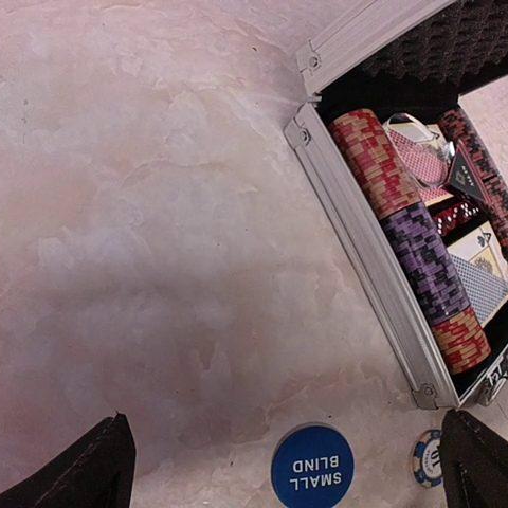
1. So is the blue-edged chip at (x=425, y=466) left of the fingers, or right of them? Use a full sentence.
Aligning the TCP with the blue-edged chip at (x=425, y=466) requires a shift to the right.
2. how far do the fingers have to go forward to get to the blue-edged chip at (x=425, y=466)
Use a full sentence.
In the gripper's forward direction, the gap from the tips to the blue-edged chip at (x=425, y=466) measures 6.0 centimeters.
